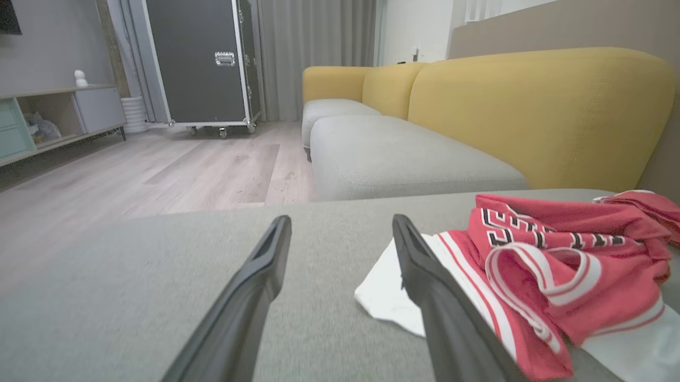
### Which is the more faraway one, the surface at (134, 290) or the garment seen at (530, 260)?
surface at (134, 290)

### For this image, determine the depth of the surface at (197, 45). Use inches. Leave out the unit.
82.9

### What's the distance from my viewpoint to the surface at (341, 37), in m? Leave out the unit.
3.238

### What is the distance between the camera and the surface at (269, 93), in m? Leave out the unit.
3.365

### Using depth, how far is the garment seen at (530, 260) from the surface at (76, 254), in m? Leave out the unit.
0.508

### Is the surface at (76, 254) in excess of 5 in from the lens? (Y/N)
Y

